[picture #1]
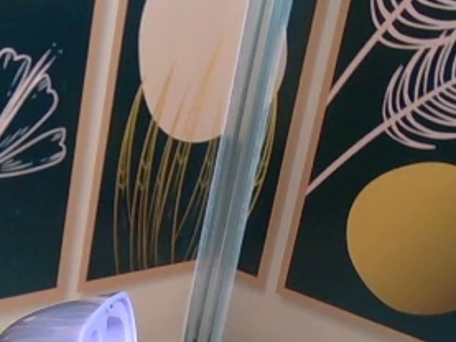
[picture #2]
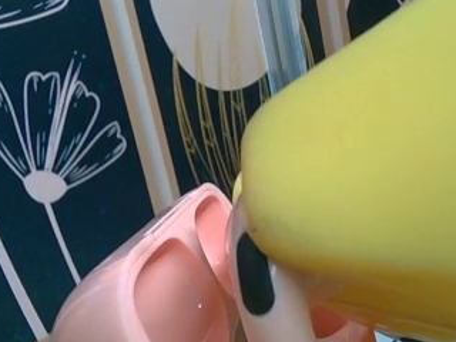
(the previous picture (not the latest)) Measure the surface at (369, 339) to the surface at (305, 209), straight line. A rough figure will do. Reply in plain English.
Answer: The Euclidean distance from the surface at (369, 339) to the surface at (305, 209) measures 0.18 meters.
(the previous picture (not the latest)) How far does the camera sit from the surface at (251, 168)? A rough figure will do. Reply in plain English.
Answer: Measured from the camera, the surface at (251, 168) is 0.87 meters away.
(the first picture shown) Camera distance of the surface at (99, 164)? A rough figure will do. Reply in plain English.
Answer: The distance between the lens and the surface at (99, 164) is 0.70 meters.
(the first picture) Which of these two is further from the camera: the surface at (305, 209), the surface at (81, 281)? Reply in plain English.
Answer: Between the surface at (305, 209) and the surface at (81, 281), the object deeper in the scene is the surface at (305, 209).
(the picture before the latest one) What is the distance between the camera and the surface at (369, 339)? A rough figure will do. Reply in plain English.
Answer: The depth of the surface at (369, 339) is 0.79 meters.
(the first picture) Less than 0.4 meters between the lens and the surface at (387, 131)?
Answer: Nope
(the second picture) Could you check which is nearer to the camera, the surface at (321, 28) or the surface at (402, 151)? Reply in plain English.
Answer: Of the surface at (321, 28) and the surface at (402, 151), the camera is closer to the surface at (402, 151).
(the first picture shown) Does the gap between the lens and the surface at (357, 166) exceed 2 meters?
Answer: Nope
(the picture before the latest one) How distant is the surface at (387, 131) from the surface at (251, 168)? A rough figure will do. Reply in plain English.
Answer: The distance of the surface at (251, 168) from the surface at (387, 131) is about 0.19 meters.
